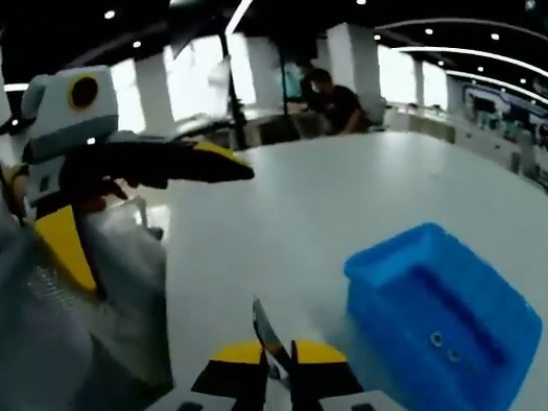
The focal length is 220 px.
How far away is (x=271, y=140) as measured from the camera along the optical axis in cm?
257.8

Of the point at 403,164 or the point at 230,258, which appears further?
the point at 403,164

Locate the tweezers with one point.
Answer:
(262,330)

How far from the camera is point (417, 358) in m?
0.089

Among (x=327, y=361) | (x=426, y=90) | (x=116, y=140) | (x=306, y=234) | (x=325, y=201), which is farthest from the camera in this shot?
(x=426, y=90)

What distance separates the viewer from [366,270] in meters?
0.166

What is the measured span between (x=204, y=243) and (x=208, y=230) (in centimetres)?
3.3

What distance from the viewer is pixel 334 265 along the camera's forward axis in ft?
0.746

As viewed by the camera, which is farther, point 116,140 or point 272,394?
point 116,140

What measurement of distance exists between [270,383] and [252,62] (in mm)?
4457

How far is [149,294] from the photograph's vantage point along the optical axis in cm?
19.7

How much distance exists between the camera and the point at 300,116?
2.064 meters

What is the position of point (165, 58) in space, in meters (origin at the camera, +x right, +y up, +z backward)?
(-1.945, 2.740, -3.019)

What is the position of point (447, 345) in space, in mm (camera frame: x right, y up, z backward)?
(147, -112, -114)

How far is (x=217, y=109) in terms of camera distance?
78.0 centimetres

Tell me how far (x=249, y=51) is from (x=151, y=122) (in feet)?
7.302

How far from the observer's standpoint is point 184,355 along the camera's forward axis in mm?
145
